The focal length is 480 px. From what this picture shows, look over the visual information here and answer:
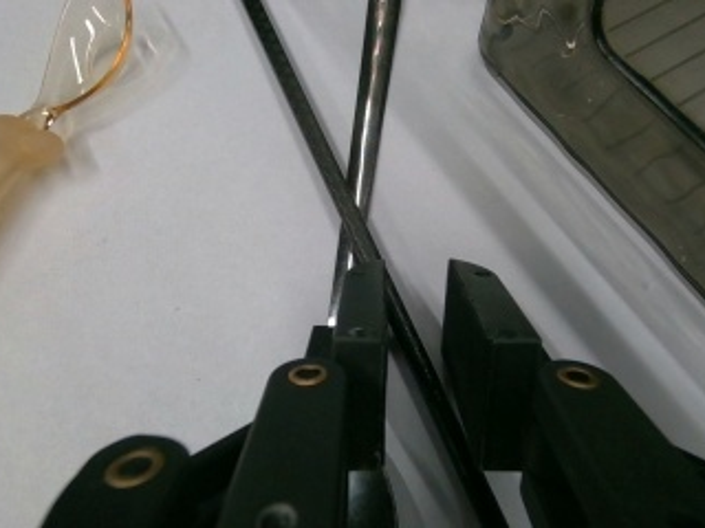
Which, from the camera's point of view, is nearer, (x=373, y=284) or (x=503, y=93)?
(x=373, y=284)

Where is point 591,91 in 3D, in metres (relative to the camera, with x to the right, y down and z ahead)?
(0.054, -0.039, 0.105)

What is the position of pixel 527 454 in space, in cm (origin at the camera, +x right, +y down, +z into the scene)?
(2.6, 2.8, 7.0)

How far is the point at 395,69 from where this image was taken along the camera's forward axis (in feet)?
0.47

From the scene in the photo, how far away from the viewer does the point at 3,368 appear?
11.4cm

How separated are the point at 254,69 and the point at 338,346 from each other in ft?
0.35

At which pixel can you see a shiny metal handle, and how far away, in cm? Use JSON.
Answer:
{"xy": [373, 108], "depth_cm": 13.7}

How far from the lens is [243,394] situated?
0.11m

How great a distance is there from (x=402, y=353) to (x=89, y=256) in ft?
0.27

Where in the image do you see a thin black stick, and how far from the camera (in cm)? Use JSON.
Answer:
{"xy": [302, 100], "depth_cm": 13.7}

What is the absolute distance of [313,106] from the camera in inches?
5.41

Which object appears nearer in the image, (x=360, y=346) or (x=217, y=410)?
(x=360, y=346)

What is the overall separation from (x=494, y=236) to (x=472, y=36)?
0.07 meters

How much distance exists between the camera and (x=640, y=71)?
0.433 feet

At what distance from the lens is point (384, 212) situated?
12.4cm

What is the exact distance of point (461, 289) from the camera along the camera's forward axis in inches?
3.33

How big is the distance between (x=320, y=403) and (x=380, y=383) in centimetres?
1.3

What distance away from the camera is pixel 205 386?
0.351 ft

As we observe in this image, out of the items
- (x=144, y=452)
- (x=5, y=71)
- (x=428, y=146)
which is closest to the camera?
(x=144, y=452)
